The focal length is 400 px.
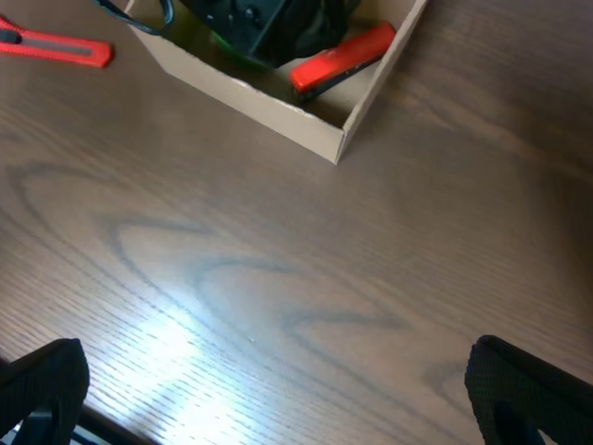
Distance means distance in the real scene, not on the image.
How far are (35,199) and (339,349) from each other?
32.7 cm

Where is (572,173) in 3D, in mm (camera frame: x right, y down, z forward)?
(247, -44, 371)

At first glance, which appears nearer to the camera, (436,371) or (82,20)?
(436,371)

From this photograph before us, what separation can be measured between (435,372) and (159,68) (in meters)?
0.384

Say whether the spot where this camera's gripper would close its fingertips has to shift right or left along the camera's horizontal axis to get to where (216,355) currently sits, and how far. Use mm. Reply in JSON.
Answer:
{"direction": "left", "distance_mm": 68}

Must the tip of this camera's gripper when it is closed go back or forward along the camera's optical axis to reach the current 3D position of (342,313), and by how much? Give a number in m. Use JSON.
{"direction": "forward", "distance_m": 0.271}

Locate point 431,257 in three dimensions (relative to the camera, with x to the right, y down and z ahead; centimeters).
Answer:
(12.1, 3.2, 36.8)

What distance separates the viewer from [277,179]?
37.6cm

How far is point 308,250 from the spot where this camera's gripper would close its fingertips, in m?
0.277

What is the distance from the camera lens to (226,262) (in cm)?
37.2

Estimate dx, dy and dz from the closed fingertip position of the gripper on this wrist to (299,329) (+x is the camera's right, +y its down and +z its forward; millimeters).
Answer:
(8, 63, 271)

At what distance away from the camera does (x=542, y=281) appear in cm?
36.4

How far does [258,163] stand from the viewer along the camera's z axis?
1.240ft

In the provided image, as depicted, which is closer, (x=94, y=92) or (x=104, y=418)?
(x=104, y=418)

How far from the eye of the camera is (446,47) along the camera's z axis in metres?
0.382

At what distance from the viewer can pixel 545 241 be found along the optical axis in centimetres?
36.6

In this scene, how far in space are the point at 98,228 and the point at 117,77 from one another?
15.1 centimetres

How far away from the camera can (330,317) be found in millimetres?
366

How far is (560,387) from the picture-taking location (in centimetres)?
6.9

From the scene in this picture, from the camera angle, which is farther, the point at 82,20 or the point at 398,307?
the point at 82,20

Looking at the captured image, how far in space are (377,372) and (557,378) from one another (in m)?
0.310

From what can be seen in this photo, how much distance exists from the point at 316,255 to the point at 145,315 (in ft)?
0.561

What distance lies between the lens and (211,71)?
28.6 cm

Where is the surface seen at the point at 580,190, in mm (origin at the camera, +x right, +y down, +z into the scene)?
(252, -28, 369)

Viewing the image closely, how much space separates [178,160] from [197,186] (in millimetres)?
32
